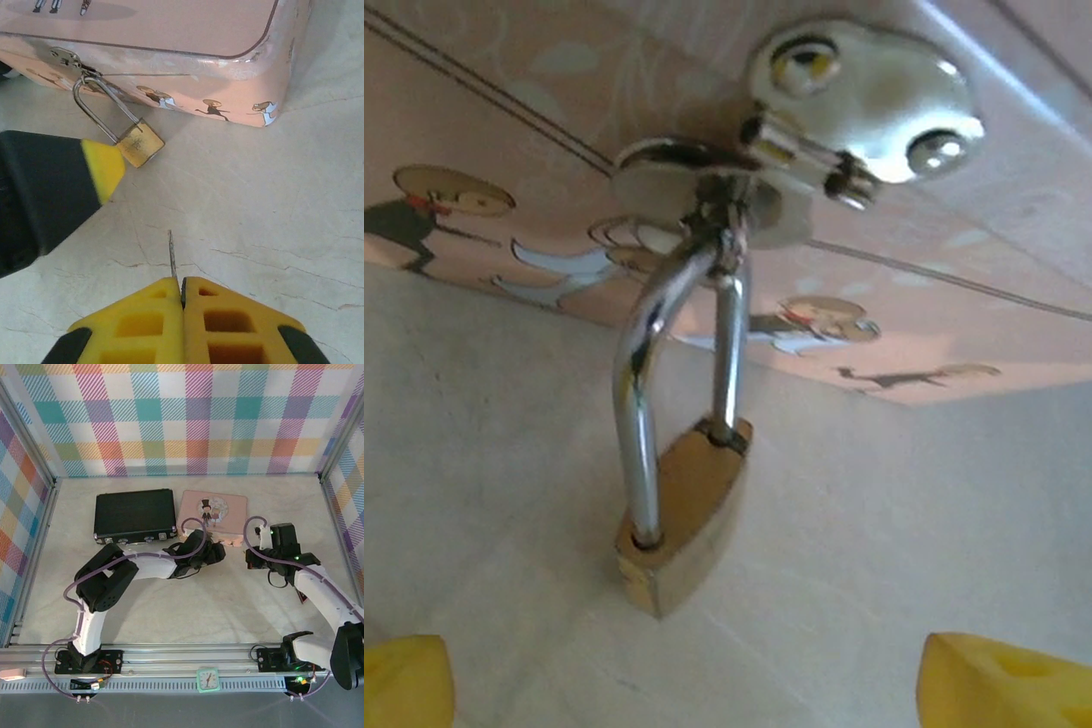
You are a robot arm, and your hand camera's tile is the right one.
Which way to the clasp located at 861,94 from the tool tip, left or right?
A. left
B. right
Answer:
B. right
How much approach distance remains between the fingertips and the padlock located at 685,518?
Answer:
17 mm
